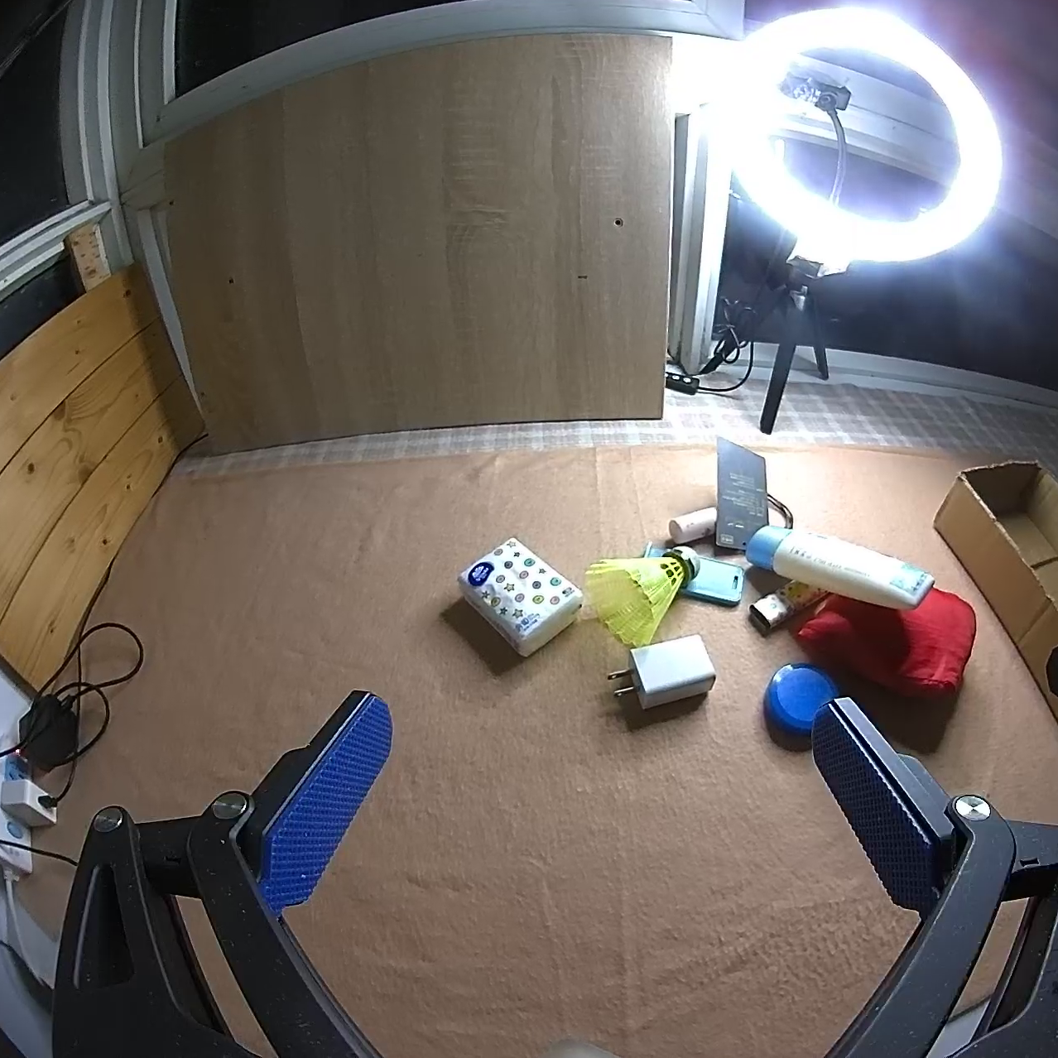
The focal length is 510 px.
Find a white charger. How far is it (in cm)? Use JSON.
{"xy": [666, 670], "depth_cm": 30.2}
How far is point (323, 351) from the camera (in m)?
0.446
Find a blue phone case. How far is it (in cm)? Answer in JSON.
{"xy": [717, 581], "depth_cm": 37.4}
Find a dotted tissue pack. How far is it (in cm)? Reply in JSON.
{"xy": [528, 603], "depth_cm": 32.8}
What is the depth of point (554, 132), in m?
0.348
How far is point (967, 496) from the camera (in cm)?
37.0
